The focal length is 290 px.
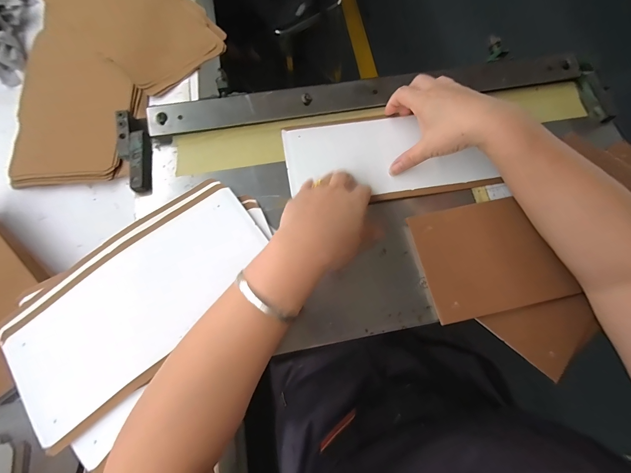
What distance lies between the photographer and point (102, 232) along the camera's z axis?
45.7cm

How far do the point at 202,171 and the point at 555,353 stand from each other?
442mm

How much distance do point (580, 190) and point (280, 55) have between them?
1087 mm

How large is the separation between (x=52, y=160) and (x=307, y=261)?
0.519m

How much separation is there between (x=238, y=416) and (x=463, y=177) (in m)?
0.351

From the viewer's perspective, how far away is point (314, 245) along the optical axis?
0.749ft

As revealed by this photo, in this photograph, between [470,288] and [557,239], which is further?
[470,288]

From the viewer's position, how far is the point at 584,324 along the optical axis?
0.295m

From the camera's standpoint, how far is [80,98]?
1.607ft

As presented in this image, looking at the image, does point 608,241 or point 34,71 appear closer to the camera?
point 608,241

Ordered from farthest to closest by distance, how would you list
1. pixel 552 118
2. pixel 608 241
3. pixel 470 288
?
pixel 552 118 > pixel 470 288 > pixel 608 241

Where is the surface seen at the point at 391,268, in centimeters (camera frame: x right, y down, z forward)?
(8.7, 3.6, 33.2)

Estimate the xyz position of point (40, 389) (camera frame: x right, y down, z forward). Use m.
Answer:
(-0.279, 0.155, 0.294)

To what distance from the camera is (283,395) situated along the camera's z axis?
463 mm

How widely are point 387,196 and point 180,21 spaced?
554mm

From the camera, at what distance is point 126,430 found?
200 millimetres

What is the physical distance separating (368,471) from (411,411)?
11.1cm

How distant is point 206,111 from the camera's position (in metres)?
0.372

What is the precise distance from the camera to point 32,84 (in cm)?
50.2

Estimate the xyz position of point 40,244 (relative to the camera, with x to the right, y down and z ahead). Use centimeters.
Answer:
(-42.6, 1.2, 44.9)

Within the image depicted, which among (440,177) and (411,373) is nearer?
(440,177)

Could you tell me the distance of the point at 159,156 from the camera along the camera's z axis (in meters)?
0.367

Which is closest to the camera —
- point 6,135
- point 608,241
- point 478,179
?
point 608,241
